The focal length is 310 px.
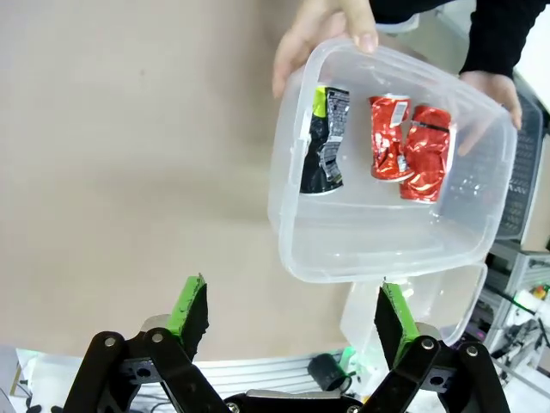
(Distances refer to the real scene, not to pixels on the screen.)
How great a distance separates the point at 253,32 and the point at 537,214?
171.2cm

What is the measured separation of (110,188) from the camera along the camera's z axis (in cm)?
36.6

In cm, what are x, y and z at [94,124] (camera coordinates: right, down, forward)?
(-22.8, -11.0, 33.9)

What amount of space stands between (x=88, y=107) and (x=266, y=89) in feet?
0.793

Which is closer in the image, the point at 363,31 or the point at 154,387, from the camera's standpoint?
the point at 363,31

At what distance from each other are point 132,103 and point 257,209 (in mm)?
227

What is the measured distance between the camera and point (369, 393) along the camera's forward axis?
2.507 ft

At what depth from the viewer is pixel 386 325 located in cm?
12.6

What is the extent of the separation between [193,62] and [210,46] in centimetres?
3.1

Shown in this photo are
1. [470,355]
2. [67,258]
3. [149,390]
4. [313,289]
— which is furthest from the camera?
[149,390]

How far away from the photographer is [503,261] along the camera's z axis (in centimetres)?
149.1

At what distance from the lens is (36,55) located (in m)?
0.281

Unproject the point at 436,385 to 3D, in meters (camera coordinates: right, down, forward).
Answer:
(0.059, 0.064, 0.091)

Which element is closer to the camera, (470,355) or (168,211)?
(470,355)

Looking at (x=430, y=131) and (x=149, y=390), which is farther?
(x=149, y=390)

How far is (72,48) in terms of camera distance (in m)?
0.300

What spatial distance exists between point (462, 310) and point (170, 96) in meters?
0.739

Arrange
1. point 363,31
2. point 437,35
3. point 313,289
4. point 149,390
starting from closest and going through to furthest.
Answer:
point 363,31, point 313,289, point 149,390, point 437,35

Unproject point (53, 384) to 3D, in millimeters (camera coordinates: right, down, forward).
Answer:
(-413, 323, 410)

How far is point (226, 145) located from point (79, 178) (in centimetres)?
20.3

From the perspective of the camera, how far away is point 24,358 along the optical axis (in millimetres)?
464

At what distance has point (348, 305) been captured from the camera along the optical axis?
1.831 feet

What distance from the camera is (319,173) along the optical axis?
1.050 ft
